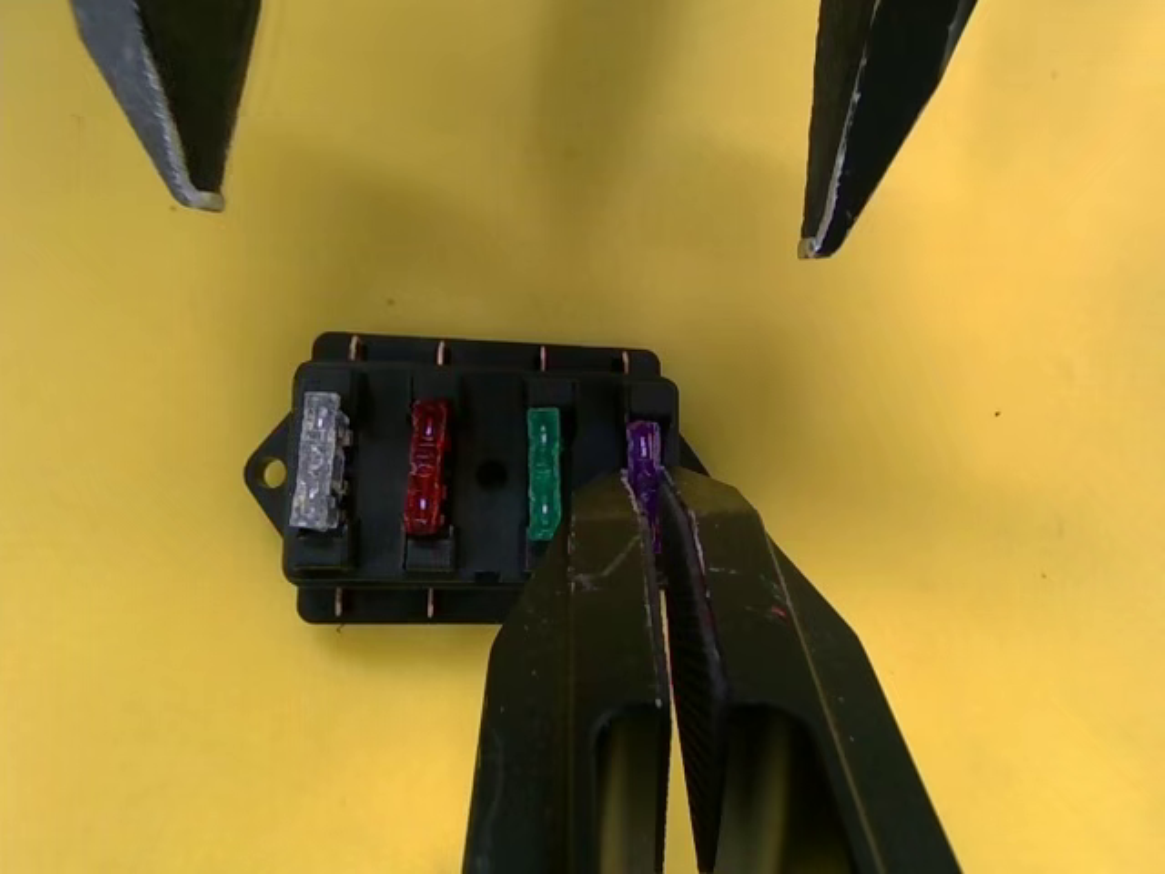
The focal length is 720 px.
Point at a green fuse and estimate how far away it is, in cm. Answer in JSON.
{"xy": [543, 432], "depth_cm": 11.9}
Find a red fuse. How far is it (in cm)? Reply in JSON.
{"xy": [430, 414], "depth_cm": 11.8}
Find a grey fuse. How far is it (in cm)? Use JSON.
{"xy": [324, 432], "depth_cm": 11.2}
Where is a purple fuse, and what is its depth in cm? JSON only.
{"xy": [645, 456], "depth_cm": 11.1}
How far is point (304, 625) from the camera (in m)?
0.128
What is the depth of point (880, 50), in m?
0.077
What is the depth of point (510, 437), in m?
0.123
